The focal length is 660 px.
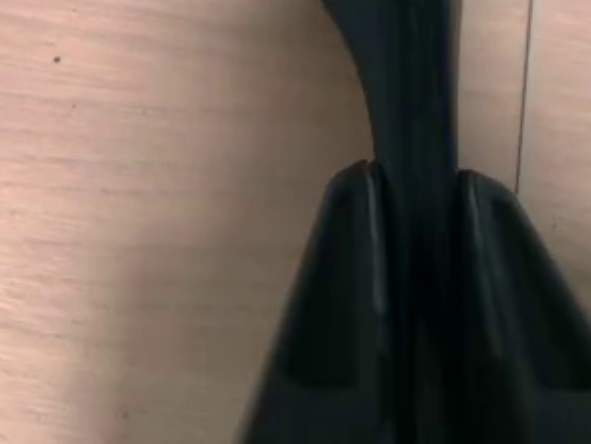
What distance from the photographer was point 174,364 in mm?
145

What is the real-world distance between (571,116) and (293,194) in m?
0.07

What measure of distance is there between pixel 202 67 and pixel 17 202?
55 millimetres

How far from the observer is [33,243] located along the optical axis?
0.516ft

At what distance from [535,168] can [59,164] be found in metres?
0.12

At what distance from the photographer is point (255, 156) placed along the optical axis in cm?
16.3

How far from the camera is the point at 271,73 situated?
0.17 metres

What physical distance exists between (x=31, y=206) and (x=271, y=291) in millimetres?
60

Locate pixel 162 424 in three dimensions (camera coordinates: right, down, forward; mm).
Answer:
(-27, 41, 140)

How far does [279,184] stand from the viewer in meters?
0.16

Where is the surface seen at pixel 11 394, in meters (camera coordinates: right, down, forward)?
(-0.058, 0.035, 0.144)

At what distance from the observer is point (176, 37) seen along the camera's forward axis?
17.7 cm

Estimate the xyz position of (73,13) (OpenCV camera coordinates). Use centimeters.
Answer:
(-5.8, -5.5, 18.1)

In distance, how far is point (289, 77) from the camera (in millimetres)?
169

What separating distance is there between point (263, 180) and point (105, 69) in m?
0.05

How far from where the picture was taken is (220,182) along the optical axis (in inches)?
6.34

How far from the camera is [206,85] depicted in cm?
17.1
